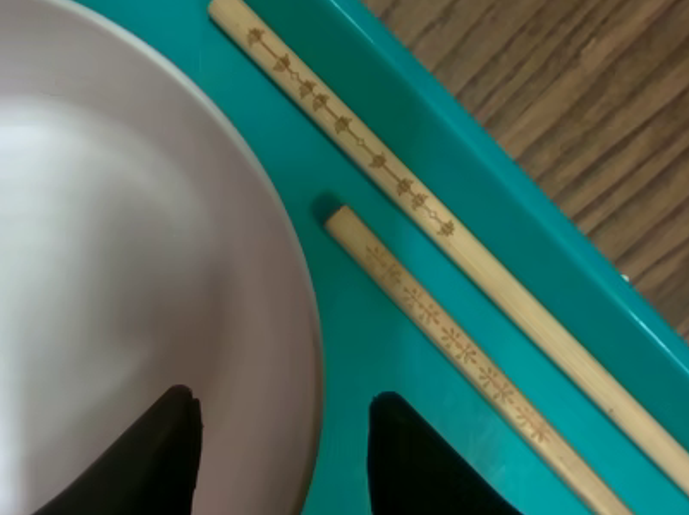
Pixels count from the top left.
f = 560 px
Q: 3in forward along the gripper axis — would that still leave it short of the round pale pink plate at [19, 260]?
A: No
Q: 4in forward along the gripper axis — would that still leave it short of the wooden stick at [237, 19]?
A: No
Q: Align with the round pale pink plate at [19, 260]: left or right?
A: left
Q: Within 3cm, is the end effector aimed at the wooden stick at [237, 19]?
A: No
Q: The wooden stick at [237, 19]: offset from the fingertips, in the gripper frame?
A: Left: 0.4in, up: 2.3in, forward: 2.2in
